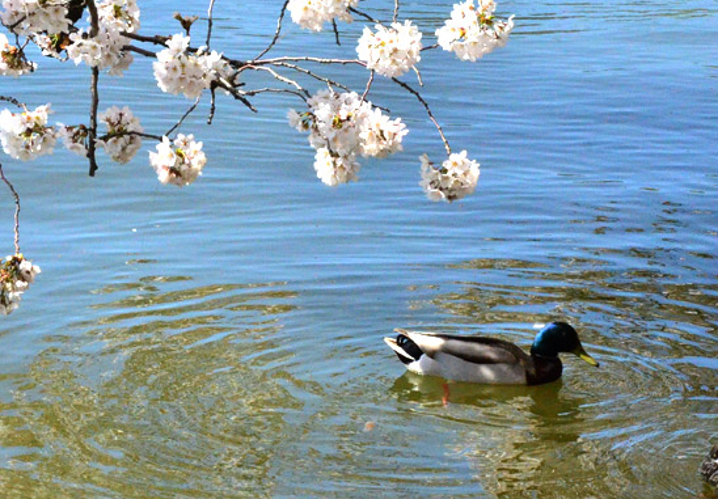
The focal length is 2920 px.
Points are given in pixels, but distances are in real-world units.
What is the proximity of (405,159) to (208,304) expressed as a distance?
6832mm

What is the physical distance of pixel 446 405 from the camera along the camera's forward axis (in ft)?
58.2

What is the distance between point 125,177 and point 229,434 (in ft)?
29.6

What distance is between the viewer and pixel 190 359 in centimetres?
1804

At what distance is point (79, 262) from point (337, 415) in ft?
15.1

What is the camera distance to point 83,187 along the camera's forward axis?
24.3 meters

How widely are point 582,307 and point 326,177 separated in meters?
8.39

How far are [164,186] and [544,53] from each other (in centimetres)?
1021

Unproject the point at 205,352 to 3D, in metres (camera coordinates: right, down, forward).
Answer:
(-0.96, 0.65, 18.26)

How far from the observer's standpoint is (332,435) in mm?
16382

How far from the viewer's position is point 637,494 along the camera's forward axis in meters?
15.2

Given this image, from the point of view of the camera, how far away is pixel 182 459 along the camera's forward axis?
51.1ft

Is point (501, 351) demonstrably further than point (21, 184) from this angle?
No

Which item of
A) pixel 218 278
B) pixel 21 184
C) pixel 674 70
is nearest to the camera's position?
pixel 218 278

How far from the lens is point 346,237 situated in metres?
22.1

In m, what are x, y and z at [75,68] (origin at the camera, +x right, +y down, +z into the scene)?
(-3.07, -1.96, 31.60)

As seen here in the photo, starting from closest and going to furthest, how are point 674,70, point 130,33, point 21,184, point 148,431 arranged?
1. point 130,33
2. point 148,431
3. point 21,184
4. point 674,70

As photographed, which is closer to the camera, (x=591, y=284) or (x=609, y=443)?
(x=609, y=443)

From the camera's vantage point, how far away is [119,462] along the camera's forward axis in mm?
15437

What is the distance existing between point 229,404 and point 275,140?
10074mm

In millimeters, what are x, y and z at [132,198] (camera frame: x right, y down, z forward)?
(-1853, -419, 23927)

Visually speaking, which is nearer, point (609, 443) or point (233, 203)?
point (609, 443)

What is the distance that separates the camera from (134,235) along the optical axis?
22259mm
